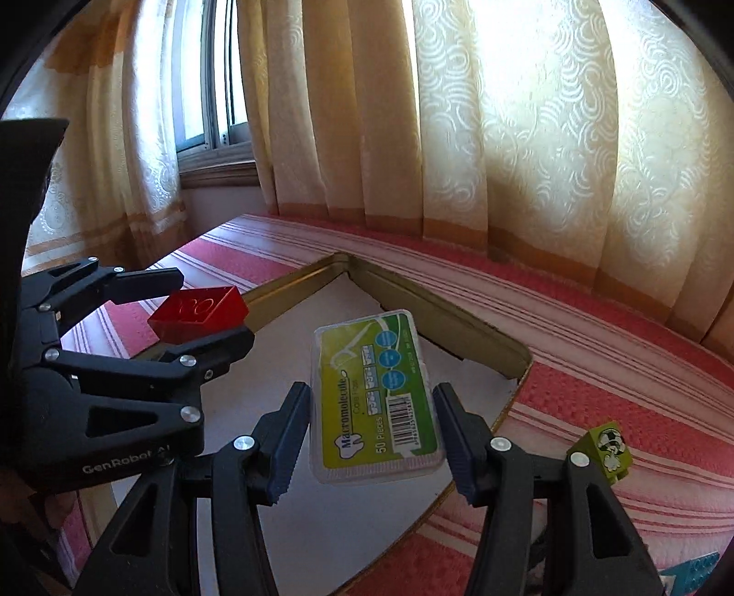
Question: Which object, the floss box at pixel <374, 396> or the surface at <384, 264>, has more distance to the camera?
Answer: That's the surface at <384, 264>.

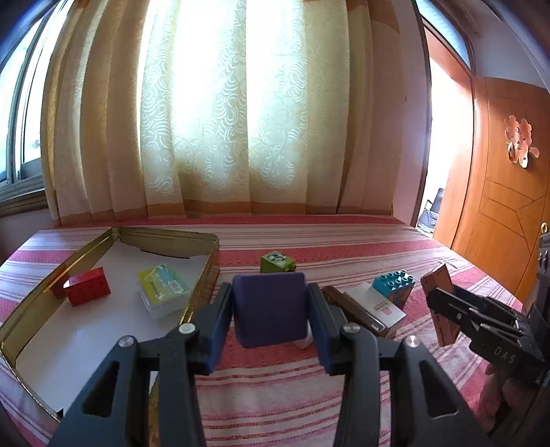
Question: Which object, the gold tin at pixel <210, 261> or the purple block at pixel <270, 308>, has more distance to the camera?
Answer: That's the gold tin.

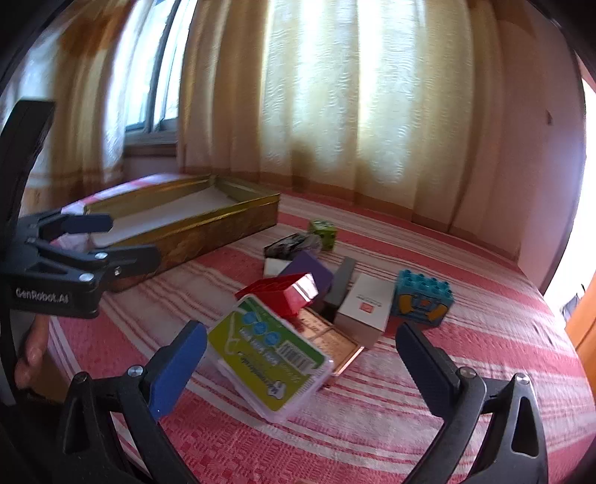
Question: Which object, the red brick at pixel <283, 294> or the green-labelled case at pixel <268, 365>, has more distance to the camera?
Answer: That's the red brick.

